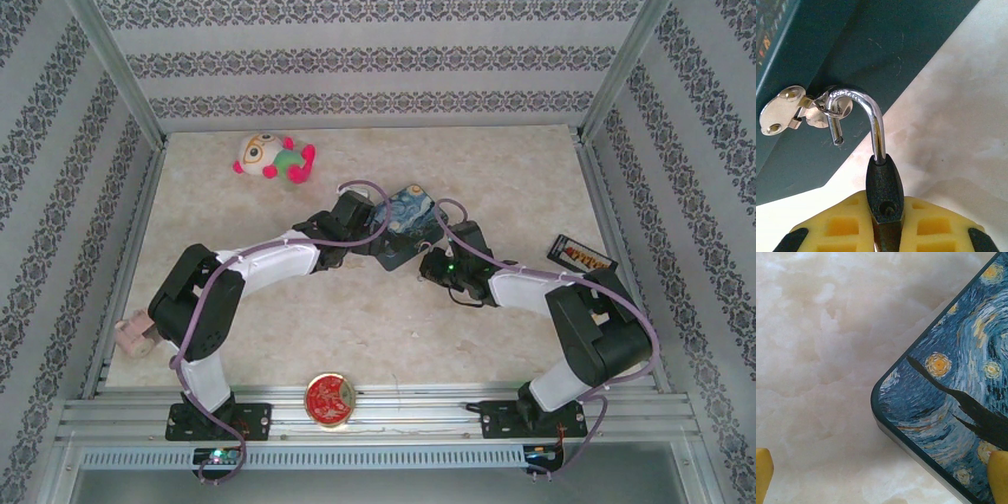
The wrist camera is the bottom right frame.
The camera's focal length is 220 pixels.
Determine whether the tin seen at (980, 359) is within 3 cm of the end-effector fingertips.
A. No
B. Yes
A. No
